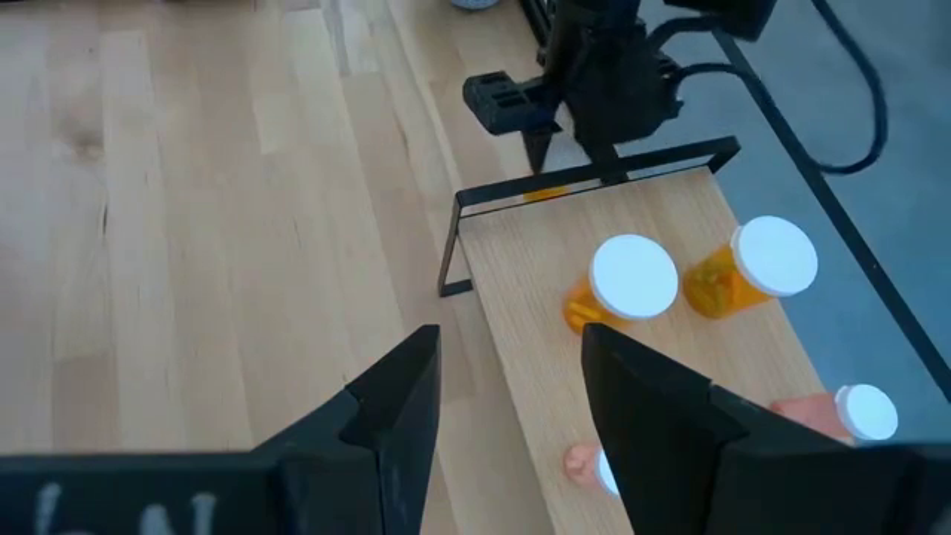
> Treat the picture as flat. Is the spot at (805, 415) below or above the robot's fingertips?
below
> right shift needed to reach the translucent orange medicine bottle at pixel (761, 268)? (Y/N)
Y
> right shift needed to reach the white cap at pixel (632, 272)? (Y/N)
Y
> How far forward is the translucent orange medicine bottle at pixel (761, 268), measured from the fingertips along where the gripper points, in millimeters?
about 147 mm
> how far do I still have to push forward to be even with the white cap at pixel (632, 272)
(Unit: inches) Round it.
about 5 in
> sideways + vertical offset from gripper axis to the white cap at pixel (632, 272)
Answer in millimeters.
right by 71 mm, down by 35 mm
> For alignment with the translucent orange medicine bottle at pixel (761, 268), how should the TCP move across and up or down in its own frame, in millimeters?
right by 146 mm, down by 37 mm
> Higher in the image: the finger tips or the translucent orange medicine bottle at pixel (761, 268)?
the translucent orange medicine bottle at pixel (761, 268)
